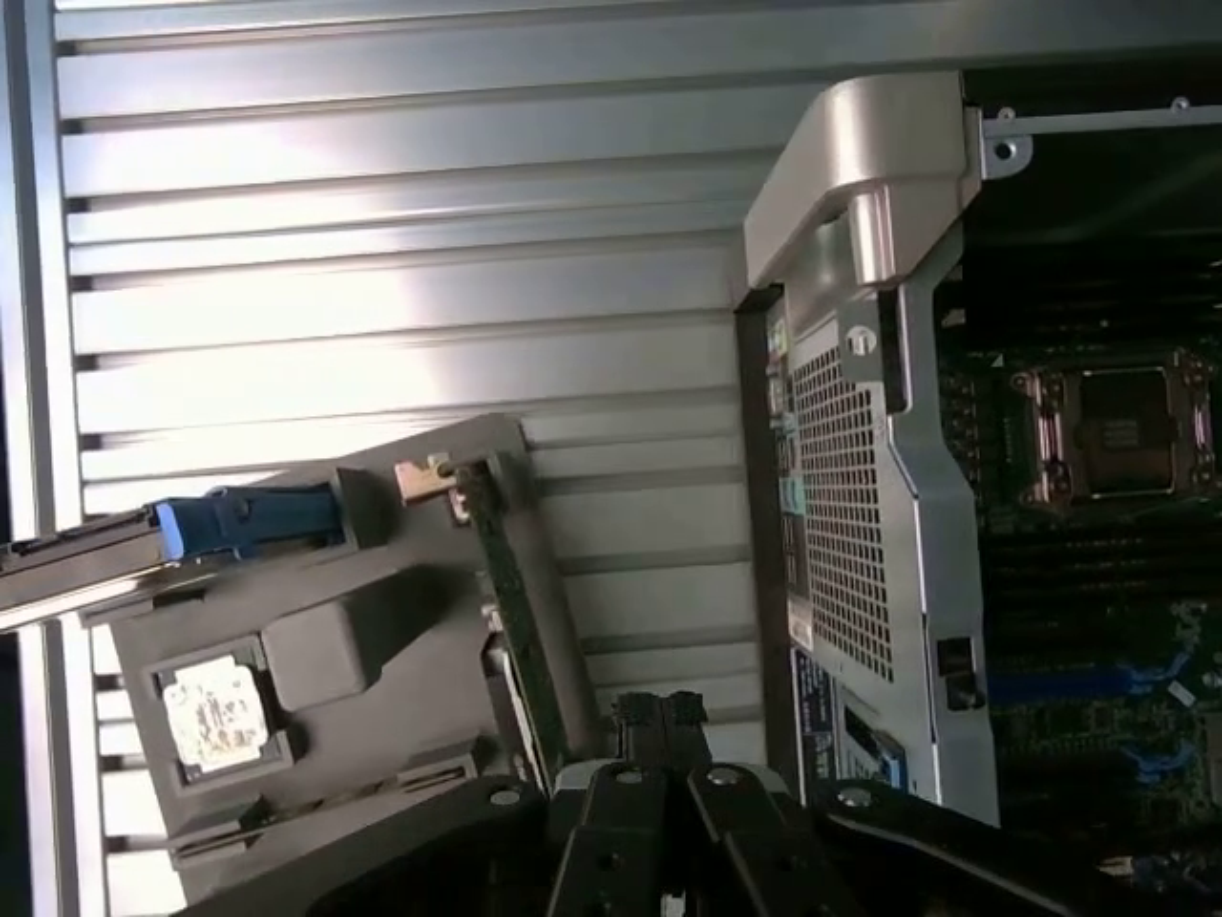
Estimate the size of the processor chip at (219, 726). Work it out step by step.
True span ≈ 5.0 cm
Edge pixels: (202, 664), (230, 767)
Span in pixels = √((230 - 202)² + (767 - 664)²) = 107 px
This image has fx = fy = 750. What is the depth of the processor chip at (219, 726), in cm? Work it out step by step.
Depth = focal length × true span / span in pixels = 750 × 5.0 / 107 = 35.0 cm
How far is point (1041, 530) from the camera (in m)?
0.354
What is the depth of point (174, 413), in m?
0.371
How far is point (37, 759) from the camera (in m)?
0.365
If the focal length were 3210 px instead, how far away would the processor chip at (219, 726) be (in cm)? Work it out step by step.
Depth = focal length × true span / span in pixels = 3210 × 5.0 / 107 = 150.0 cm
